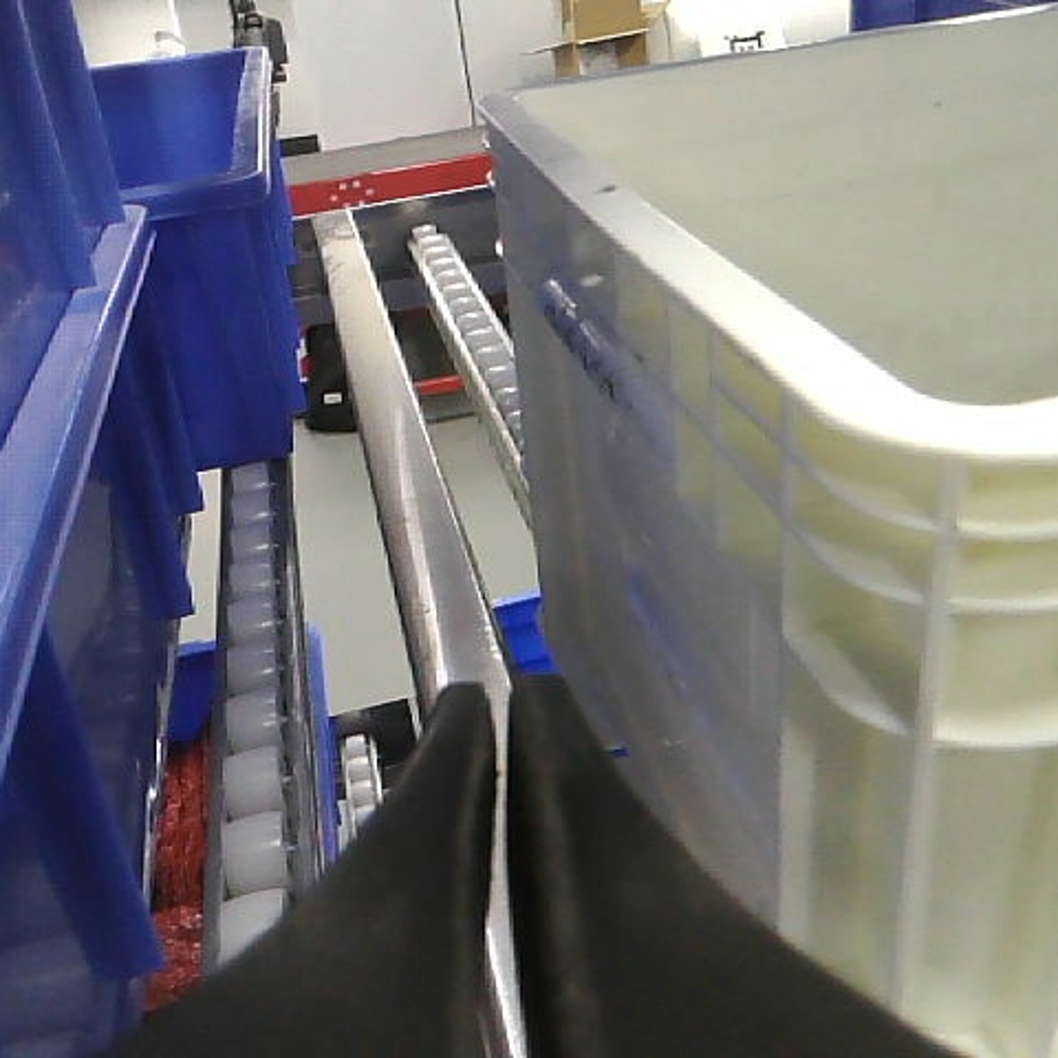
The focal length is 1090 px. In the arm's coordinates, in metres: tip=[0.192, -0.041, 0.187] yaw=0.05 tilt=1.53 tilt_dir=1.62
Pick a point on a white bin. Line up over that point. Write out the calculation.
White bin: pixel (880, 574)
Spot straight below the gripper: (539, 1028)
Error right in the image ≈ 0.056 m
Error up in the image ≈ 0.043 m
Image right, in the arm's axes = (cos(yaw), sin(yaw)) = (cos(0.05), sin(0.05)) = (0.999, 0.050)
Image up, in the arm's axes = (-sin(yaw), cos(yaw)) = (-0.050, 0.999)
Move = error right × image right + error up × image up = 0.056 × (0.999, 0.050) + 0.043 × (-0.050, 0.999) = (0.054, 0.046) m
Goal = tip + move = (0.192, -0.041) + (0.054, 0.046) = (0.246, 0.005) m
Length of the move = √(0.054² + 0.046²) = 0.071 m
Lined up already (within 0.02 m)? 0.071 ≥ 0.02, so no
